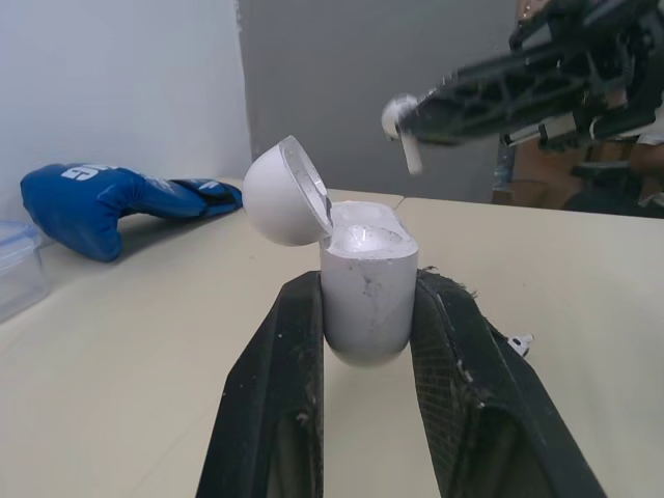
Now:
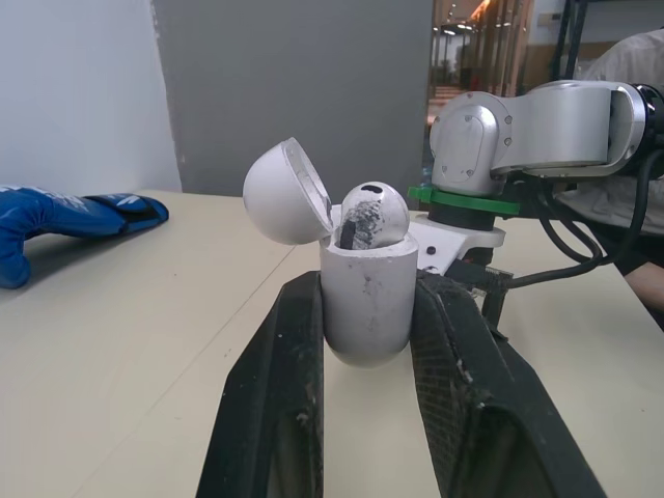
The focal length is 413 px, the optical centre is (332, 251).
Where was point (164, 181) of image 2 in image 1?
[238, 169]
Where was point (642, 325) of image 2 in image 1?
out of view
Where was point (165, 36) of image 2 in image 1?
[247, 30]
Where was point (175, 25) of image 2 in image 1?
[257, 18]
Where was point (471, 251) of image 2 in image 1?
moved
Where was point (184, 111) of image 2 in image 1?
[260, 102]
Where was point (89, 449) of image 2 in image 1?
[178, 410]
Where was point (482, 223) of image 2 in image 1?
moved
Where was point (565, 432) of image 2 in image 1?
on the gripper
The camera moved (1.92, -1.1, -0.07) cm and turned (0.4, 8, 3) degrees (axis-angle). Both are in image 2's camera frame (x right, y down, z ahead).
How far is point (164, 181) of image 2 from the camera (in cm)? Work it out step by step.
Match in image 1: (238, 169)
Lens distortion: small
Corrected for the turn = (238, 169) rotated by (-0.4, -8, -3) degrees = (171, 175)
Disparity in x = 171 - 164 = 7 px, too small to triangulate
Depth ≈ 90.2 cm
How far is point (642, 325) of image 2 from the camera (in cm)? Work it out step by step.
Match in image 1: out of view, so can't triangulate
Depth ≈ 34.6 cm
